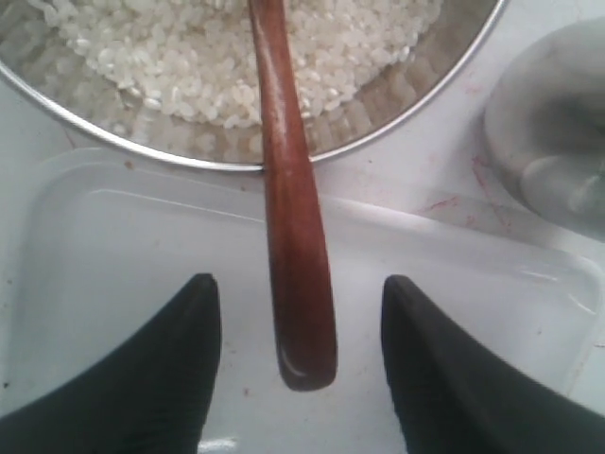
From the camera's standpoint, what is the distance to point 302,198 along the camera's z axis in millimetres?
108

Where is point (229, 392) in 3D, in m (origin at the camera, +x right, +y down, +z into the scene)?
(-0.031, 0.082, 0.205)

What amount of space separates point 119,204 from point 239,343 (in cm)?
7.7

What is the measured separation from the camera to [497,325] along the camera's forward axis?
0.226m

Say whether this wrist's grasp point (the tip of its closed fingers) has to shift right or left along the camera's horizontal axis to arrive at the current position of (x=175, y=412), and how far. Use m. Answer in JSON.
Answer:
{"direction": "left", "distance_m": 0.022}

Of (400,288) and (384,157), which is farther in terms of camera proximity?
(384,157)

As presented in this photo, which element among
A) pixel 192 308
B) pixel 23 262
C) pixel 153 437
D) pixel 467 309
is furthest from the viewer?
pixel 467 309

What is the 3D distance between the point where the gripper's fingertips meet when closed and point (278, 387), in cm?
10.3

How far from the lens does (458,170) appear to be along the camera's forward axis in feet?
0.657

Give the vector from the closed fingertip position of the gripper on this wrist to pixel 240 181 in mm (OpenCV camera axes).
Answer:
(-23, -41, 62)

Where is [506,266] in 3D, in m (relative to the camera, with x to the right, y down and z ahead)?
(0.095, 0.029, 0.218)

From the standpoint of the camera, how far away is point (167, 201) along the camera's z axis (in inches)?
7.04

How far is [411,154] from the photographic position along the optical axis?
0.194 meters

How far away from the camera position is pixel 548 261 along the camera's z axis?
221 millimetres

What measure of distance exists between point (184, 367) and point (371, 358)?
0.143m

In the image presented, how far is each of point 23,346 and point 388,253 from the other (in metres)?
0.151

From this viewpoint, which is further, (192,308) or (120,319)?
(120,319)

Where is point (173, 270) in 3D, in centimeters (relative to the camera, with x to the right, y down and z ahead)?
(-5.1, 2.6, 18.6)

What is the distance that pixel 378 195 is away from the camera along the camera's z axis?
0.196 m

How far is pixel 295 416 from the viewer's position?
0.215m

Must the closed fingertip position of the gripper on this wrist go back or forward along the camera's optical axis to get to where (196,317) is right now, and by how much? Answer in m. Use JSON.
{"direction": "back", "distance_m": 0.023}

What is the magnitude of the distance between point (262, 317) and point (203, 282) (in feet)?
0.305

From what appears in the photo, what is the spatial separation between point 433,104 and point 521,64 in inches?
1.35

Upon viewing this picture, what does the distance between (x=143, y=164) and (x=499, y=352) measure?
188mm

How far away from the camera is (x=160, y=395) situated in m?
0.075

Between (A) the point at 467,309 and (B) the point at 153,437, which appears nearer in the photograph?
(B) the point at 153,437

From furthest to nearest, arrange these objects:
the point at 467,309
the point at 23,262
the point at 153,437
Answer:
the point at 467,309
the point at 23,262
the point at 153,437
